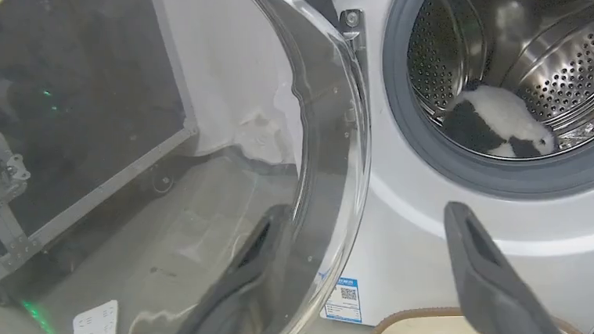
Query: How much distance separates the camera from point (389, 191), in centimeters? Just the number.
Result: 52
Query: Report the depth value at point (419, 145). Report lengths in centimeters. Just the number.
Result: 48
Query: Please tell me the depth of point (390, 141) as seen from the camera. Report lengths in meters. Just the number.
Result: 0.49
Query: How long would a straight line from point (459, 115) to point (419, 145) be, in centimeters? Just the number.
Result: 21
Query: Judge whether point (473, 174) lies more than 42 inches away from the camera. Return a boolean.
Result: False
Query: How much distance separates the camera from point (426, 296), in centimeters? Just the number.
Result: 57
